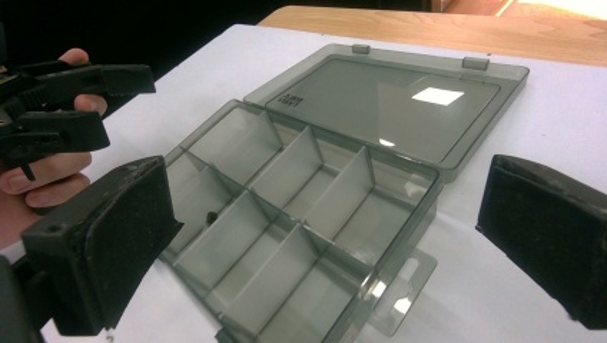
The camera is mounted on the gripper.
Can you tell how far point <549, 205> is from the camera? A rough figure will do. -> 61mm.
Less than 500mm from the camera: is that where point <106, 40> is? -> No.
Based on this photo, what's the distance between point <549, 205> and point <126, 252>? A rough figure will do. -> 88mm.
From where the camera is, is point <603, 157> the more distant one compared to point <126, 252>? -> Yes.
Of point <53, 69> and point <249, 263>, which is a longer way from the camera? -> Point <53, 69>.
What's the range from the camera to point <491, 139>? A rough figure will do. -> 221mm.
